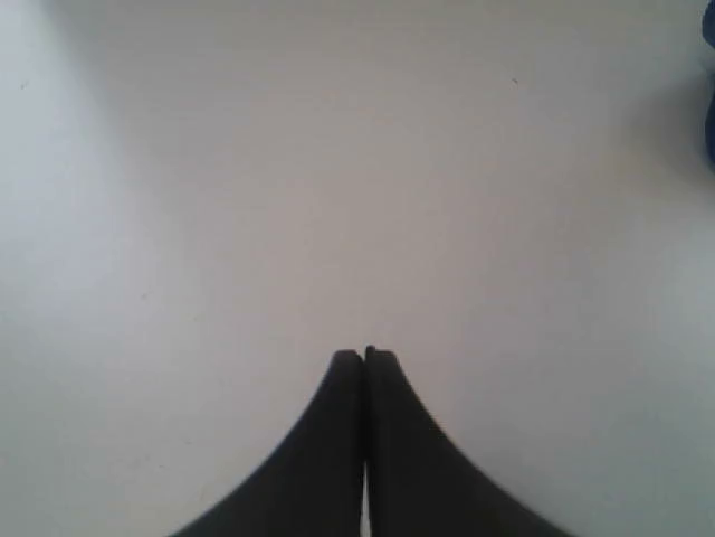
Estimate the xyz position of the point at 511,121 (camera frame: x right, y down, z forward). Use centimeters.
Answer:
(10.3, -8.0, 36.4)

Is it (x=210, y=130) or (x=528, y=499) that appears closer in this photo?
(x=528, y=499)

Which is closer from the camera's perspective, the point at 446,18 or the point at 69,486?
the point at 69,486

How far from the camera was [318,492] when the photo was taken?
6.7 cm

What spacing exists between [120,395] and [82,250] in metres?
0.102

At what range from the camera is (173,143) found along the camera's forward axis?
370mm

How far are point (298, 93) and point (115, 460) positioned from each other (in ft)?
0.891

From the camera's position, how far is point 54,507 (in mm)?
209

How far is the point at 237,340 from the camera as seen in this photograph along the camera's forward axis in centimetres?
25.8

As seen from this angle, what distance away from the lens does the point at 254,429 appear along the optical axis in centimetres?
22.6

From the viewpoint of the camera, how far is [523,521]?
6.2 centimetres

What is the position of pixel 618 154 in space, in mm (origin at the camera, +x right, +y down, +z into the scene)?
(159, -54, 335)

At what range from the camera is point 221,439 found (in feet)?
0.736

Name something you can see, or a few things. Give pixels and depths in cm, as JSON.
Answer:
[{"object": "blue towel", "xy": [709, 124], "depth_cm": 33.5}]

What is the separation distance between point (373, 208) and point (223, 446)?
5.96 inches

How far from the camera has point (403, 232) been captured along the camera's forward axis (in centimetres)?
30.1

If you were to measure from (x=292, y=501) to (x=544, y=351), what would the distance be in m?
0.201
